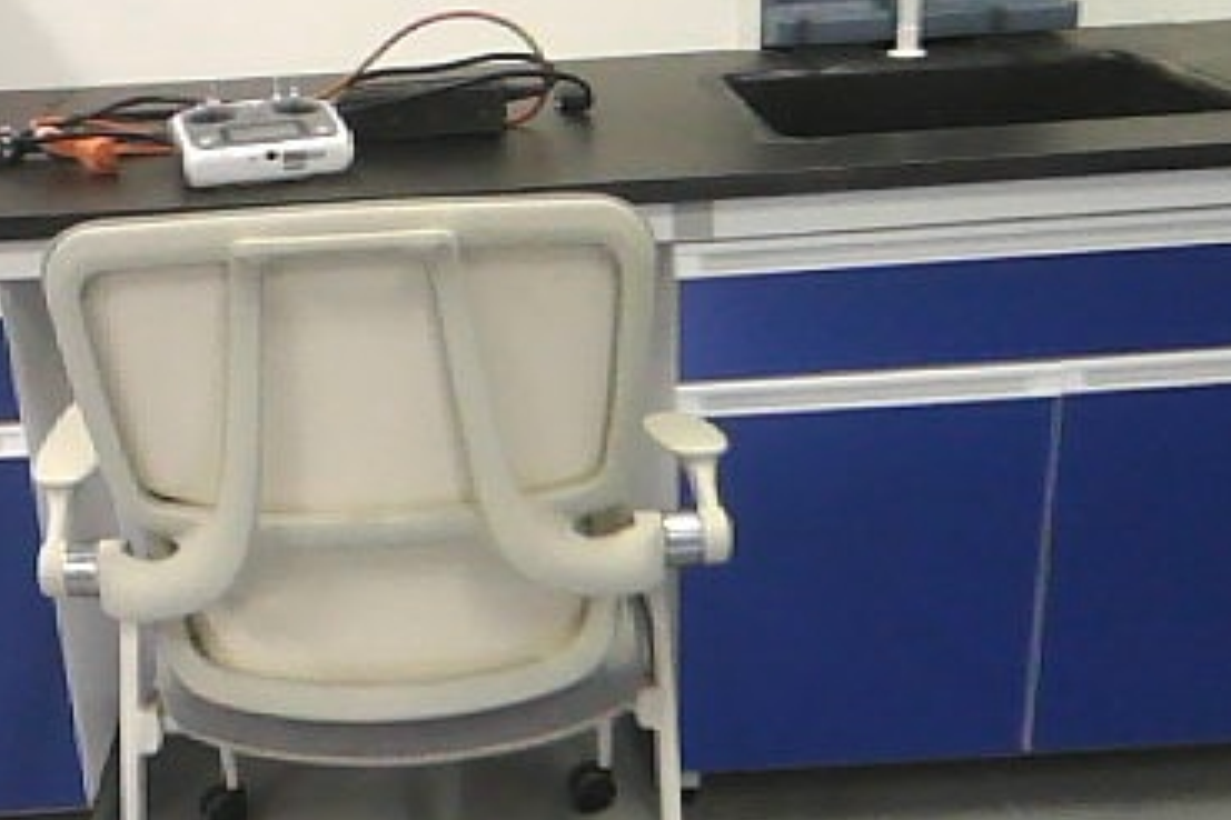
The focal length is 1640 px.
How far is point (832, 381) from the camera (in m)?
1.643
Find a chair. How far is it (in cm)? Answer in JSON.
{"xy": [351, 478], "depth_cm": 119.8}
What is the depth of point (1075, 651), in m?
1.784
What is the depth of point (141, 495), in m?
1.243
